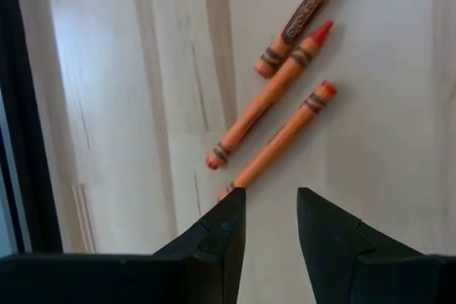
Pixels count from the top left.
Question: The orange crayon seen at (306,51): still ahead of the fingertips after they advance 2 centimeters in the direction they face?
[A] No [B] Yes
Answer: B

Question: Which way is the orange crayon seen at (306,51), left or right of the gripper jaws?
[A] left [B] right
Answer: B

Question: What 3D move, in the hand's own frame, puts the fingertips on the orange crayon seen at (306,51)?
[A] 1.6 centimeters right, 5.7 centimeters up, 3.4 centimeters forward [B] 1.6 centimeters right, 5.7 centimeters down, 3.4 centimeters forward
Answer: A

